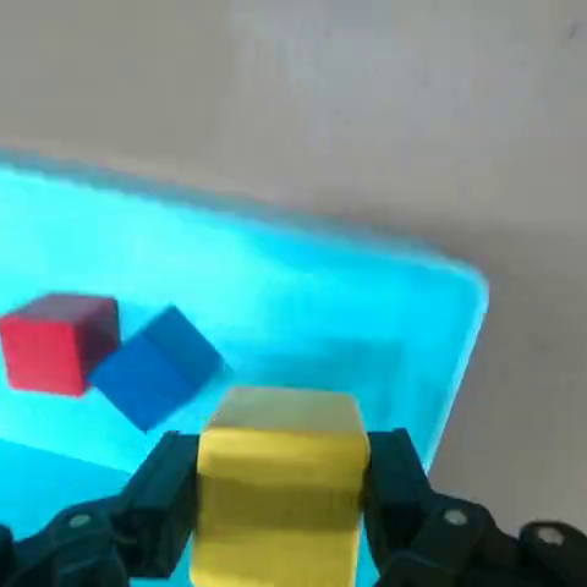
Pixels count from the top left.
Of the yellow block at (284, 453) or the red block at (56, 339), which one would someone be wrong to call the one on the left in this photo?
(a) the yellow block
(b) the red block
a
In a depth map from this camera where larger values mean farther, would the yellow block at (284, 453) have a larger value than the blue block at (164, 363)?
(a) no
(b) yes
a
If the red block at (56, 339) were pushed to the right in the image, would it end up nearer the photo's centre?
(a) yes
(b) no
a
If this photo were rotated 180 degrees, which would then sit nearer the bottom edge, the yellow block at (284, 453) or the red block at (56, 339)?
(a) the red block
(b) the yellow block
a
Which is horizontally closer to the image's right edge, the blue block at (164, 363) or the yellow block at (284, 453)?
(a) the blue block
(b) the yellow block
b
